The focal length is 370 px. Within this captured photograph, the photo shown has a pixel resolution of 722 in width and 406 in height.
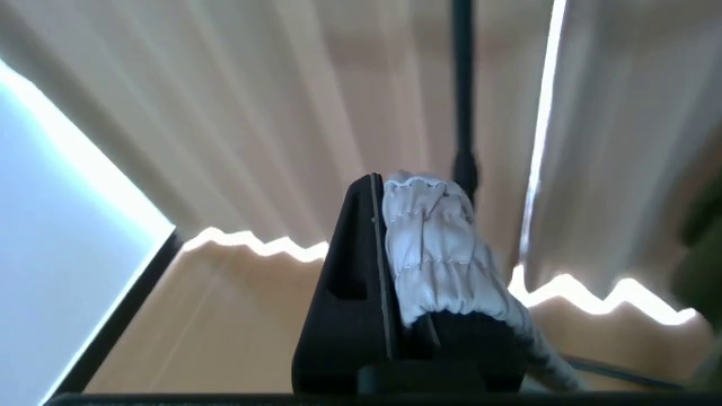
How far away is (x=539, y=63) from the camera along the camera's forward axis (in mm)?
536

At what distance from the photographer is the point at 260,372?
117.7 cm

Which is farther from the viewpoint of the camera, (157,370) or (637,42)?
(157,370)

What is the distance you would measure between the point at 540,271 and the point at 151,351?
1.36 m

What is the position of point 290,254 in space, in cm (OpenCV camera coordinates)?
(-26.7, 19.2, 141.8)

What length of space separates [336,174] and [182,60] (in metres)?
0.41

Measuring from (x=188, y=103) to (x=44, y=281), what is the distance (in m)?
0.85

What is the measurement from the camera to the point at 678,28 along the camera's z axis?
451 mm

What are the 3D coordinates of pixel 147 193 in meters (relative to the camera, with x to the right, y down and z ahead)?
(-0.808, -0.043, 1.380)

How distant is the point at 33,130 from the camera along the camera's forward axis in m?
1.13

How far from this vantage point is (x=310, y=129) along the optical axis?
797 millimetres

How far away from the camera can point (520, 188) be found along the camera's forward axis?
2.454 feet

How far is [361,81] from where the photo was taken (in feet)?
2.18

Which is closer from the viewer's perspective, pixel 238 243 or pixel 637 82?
pixel 637 82

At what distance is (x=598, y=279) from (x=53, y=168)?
165.0cm

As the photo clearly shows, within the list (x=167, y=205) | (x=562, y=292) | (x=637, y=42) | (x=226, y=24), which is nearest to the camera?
(x=637, y=42)

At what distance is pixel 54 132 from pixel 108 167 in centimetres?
18.5

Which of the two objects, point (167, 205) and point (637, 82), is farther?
point (167, 205)

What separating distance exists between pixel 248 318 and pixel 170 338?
322 mm

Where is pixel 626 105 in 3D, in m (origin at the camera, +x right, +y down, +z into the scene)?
(0.405, -0.151, 0.550)

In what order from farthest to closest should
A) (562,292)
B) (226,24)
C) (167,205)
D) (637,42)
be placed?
1. (167,205)
2. (562,292)
3. (226,24)
4. (637,42)

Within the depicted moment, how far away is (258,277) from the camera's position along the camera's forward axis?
4.577 ft

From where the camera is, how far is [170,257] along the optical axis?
157.9 cm
